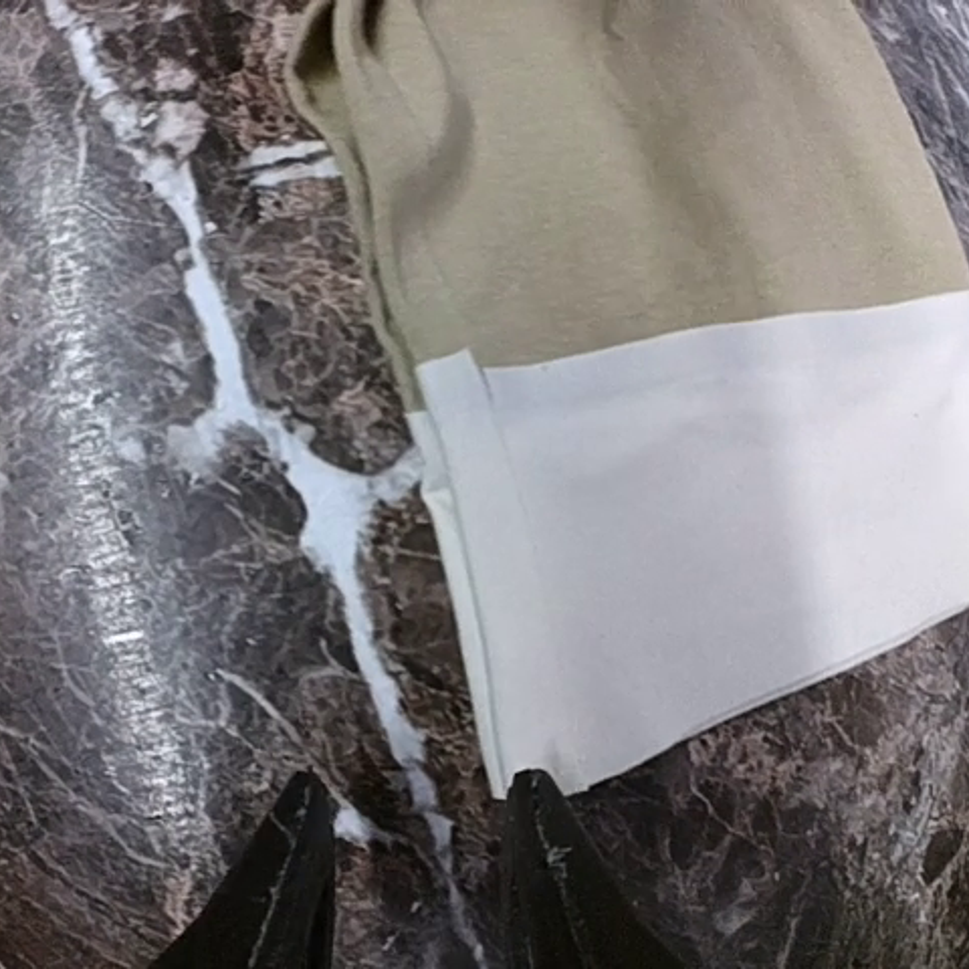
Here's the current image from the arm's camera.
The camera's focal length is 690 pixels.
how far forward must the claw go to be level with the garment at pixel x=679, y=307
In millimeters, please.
I'd say 65mm.
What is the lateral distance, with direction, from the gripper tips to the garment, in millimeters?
Around 50mm to the right.
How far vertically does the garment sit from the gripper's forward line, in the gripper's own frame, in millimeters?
The garment is 65mm up.
